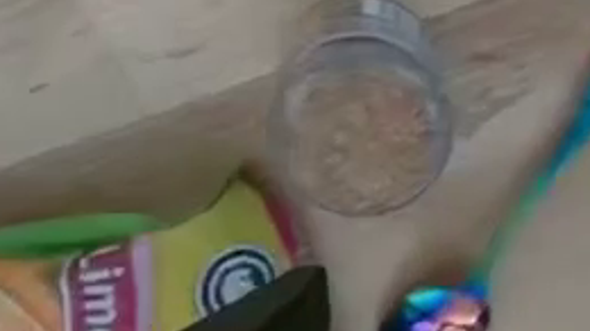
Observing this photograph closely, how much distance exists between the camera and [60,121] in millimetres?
223

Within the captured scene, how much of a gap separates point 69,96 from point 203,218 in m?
0.052

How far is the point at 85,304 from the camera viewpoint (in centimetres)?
20.3

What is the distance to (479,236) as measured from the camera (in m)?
0.222

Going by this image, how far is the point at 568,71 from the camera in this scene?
0.646 ft

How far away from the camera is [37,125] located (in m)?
0.224

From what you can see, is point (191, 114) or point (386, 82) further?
point (191, 114)

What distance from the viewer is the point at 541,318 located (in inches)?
9.14

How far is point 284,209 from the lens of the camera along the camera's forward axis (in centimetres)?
22.2

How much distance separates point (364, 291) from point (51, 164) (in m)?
0.098

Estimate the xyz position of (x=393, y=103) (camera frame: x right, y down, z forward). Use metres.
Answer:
(0.026, -0.016, 0.192)

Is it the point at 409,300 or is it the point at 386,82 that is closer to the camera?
the point at 386,82

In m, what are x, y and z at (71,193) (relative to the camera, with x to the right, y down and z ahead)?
(-0.062, 0.008, 0.232)

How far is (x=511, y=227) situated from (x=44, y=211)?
138 millimetres

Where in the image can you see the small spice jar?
(361, 132)

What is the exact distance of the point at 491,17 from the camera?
0.194 metres

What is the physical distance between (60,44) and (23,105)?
0.070 feet
